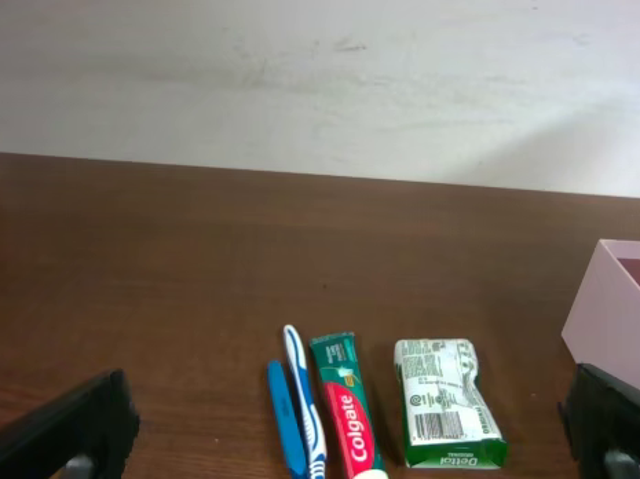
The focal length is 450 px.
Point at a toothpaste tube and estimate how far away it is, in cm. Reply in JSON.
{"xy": [332, 347], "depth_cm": 32.8}
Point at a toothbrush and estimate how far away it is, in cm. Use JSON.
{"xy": [314, 432], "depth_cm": 26.3}
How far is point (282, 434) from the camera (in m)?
0.263
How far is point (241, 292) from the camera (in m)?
0.396
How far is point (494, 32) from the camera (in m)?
0.532
